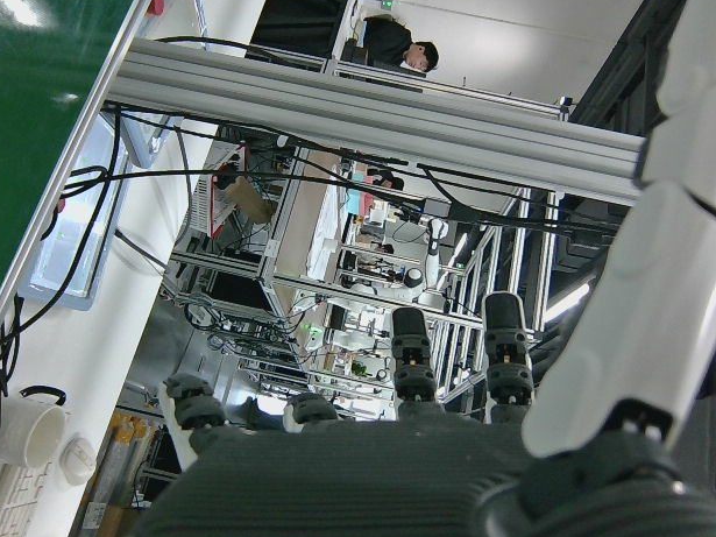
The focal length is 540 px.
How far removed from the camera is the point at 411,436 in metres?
0.108

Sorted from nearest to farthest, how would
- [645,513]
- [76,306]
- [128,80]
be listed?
[645,513]
[128,80]
[76,306]

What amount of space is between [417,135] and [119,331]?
774 millimetres

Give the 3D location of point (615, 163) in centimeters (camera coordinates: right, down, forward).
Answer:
(24.2, -9.9, 50.6)

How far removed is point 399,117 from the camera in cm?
51.4

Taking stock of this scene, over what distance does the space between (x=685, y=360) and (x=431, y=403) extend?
137 millimetres

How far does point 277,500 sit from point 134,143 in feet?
2.569

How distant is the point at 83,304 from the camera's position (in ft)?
2.714

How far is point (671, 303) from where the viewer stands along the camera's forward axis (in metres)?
0.075

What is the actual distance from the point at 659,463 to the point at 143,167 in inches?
33.48

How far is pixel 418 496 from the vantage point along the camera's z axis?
0.087m

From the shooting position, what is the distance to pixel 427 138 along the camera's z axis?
515 millimetres

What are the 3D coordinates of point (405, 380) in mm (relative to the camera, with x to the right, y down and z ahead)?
(20, 46, 224)

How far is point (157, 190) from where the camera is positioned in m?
1.065

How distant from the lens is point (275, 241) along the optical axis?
2.238 m

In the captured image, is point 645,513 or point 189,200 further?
point 189,200

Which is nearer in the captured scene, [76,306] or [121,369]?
[76,306]

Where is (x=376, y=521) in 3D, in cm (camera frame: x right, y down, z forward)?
(0.3, 3.9, 8.2)

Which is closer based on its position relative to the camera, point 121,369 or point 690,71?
point 690,71

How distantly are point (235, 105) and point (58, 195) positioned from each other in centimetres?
22.1

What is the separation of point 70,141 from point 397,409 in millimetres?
270

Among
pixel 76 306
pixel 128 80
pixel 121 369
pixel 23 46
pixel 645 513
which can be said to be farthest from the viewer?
pixel 121 369

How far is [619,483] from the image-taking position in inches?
2.91
